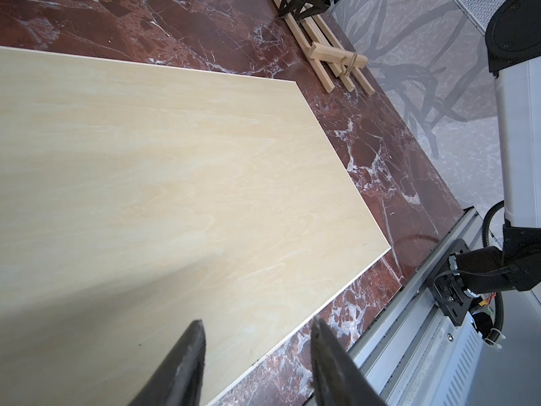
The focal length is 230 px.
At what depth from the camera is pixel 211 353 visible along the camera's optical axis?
165 millimetres

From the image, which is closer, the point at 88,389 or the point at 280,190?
the point at 88,389

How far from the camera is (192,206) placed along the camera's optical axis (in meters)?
0.20

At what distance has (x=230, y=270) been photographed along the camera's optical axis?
19.8cm

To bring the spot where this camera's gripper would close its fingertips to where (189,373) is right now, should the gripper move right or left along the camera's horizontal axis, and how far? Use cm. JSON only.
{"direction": "left", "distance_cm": 2.1}

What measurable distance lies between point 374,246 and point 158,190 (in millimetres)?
285

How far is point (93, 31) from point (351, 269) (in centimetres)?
38.1

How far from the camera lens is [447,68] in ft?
2.03

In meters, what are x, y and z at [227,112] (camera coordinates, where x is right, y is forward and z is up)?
(-0.054, 0.281, 0.105)

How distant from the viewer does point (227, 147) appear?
256mm

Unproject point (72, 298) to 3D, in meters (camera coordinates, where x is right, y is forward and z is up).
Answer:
(-0.125, 0.135, -0.056)

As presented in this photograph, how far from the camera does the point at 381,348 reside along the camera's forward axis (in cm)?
26.3

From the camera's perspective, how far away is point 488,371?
35.1cm

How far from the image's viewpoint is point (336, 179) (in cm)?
34.5

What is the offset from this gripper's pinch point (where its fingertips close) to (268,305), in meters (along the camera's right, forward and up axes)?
(0.004, 0.110, -0.036)

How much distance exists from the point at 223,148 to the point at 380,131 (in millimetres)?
419

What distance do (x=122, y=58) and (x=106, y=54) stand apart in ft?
0.05

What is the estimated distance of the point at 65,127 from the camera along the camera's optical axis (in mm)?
173

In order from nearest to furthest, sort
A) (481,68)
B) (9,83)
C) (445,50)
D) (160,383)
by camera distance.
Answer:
(160,383)
(9,83)
(481,68)
(445,50)

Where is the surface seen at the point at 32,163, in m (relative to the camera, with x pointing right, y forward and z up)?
(-0.171, 0.152, 0.026)

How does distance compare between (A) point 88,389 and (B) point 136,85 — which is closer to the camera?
(A) point 88,389

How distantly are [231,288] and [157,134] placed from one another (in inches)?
6.06

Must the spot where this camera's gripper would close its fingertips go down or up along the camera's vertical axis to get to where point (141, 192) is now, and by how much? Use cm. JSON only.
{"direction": "up", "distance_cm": 5.8}

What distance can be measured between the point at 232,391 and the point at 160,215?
0.453 ft

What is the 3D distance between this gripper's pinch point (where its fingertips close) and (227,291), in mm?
101

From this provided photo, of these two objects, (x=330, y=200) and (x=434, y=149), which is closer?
(x=330, y=200)

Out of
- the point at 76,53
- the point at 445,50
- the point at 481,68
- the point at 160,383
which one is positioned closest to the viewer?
the point at 160,383
